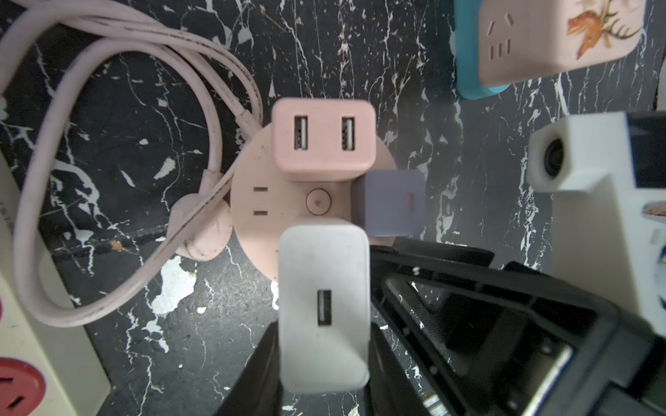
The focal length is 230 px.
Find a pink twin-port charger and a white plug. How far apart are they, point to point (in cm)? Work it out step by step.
Pink twin-port charger: pixel (325, 141), depth: about 9.2 cm
White plug: pixel (325, 309), depth: about 8.0 cm
Difference across the image: about 5.7 cm
Depth difference = 9.2 - 8.0 = 1.2 cm
Distance = sqrt(difference across the image^2 + depth difference^2) = sqrt(5.7^2 + 1.2^2) = 5.8 cm
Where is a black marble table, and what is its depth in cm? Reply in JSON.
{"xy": [469, 162], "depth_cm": 22.5}
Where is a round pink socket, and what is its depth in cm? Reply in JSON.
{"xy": [259, 195], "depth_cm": 13.0}
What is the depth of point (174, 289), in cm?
15.7
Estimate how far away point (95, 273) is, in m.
0.140
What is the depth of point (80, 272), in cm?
13.8
